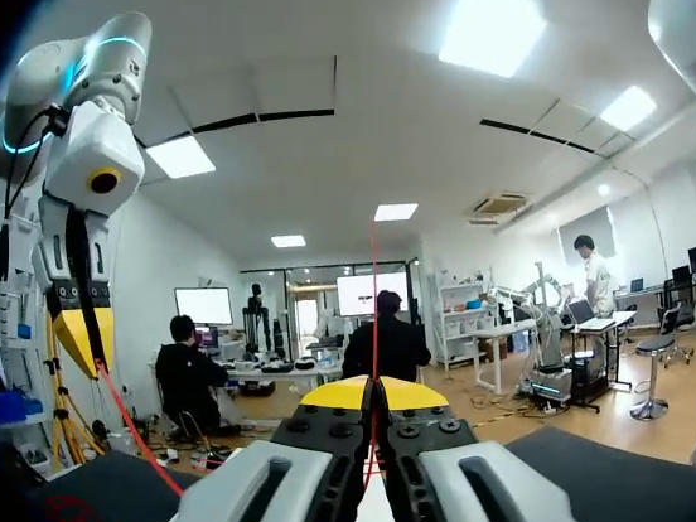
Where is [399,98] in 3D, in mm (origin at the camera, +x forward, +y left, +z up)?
(1698, -353, 1215)

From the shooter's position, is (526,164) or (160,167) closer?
(160,167)

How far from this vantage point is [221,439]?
6.170 ft

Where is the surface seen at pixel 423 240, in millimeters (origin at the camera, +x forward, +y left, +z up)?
(4967, -1438, 404)

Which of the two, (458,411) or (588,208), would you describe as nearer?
(458,411)

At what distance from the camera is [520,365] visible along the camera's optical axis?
321.6 centimetres

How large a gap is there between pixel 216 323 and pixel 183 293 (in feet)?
1.461

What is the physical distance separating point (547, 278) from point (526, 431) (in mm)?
1875

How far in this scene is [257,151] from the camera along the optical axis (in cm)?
224.6

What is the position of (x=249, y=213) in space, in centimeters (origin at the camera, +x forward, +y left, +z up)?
(359.4, 142.8, 67.2)

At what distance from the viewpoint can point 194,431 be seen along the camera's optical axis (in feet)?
4.361

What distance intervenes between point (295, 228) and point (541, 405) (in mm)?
4200

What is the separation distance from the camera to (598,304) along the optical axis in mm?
1776

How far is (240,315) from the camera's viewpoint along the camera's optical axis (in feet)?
18.513

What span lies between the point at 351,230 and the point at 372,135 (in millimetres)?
2524

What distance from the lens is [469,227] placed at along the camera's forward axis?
473.9 centimetres

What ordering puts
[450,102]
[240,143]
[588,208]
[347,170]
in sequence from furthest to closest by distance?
[588,208], [347,170], [240,143], [450,102]

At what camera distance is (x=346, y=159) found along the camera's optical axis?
253.2 cm

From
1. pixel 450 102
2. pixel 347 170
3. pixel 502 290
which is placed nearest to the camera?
pixel 450 102

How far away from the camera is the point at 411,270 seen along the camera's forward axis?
19.385 ft

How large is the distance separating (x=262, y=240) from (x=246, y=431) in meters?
3.459

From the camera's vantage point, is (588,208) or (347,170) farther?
(588,208)

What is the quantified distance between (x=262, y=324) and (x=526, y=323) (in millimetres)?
3992
